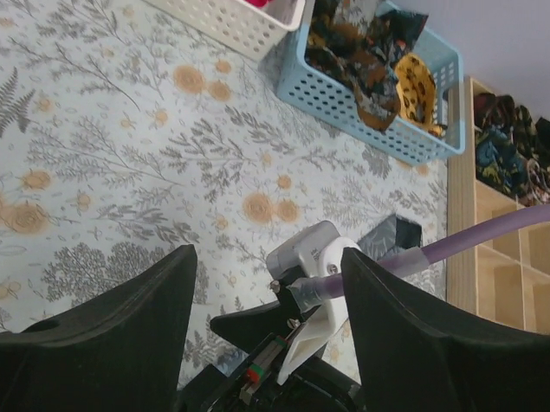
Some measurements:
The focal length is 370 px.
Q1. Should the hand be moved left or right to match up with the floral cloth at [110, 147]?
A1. Left

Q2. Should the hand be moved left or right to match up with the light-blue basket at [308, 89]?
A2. Right

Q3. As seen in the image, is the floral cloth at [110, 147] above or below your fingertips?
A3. Above

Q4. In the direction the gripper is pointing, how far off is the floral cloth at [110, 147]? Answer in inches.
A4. 8.7 in

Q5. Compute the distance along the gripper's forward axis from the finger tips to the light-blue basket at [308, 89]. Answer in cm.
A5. 34.8 cm

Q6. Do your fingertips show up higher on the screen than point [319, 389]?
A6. Yes

